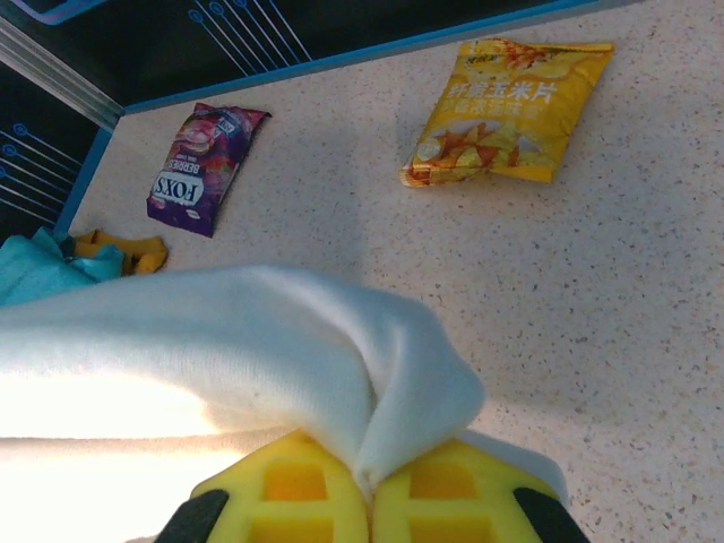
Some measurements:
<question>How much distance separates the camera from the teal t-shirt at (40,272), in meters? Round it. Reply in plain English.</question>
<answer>Measured from the camera, the teal t-shirt at (40,272) is 0.50 meters away.</answer>
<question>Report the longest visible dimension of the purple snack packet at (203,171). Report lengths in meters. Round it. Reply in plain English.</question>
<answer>The longest visible dimension of the purple snack packet at (203,171) is 0.16 meters.</answer>
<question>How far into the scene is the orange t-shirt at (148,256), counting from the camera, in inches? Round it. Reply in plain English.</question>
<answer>From the viewpoint of this photo, the orange t-shirt at (148,256) is 20 inches away.</answer>
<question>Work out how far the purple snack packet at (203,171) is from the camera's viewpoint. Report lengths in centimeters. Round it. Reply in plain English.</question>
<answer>Looking through the camera, the purple snack packet at (203,171) is about 50 centimeters away.</answer>
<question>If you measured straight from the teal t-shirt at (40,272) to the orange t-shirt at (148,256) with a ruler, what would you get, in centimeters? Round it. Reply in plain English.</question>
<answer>The teal t-shirt at (40,272) and the orange t-shirt at (148,256) are 13 centimeters apart.</answer>
